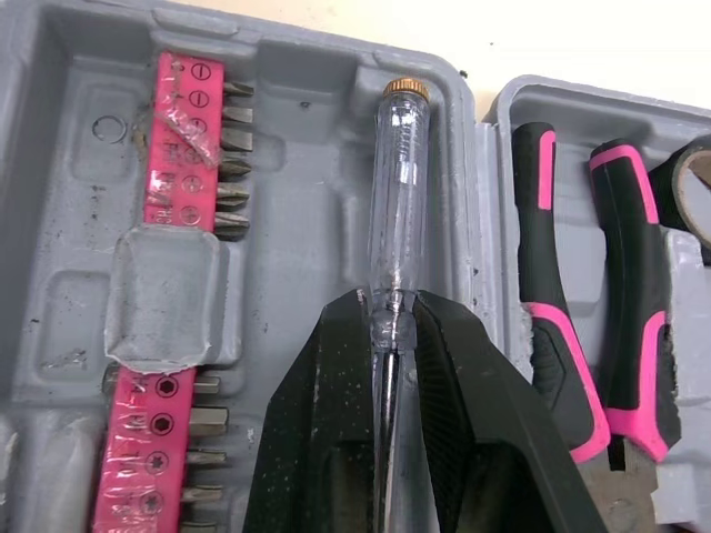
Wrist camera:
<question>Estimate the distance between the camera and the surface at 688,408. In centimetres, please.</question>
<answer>Around 13.5cm</answer>
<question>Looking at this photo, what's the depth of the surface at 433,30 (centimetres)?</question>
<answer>Around 15.0cm</answer>
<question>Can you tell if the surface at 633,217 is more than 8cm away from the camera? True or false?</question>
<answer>True</answer>
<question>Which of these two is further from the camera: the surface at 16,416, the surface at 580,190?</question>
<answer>The surface at 580,190</answer>
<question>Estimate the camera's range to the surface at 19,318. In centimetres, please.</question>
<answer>Around 9.8cm</answer>
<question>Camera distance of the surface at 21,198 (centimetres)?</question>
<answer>Around 9.9cm</answer>
